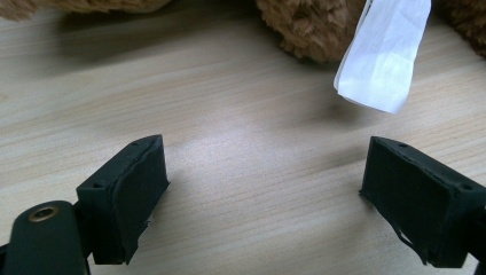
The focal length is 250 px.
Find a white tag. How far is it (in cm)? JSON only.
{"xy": [384, 54], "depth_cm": 9.5}
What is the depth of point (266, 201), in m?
0.10
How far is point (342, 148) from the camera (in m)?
0.11
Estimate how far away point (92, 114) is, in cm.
12.0
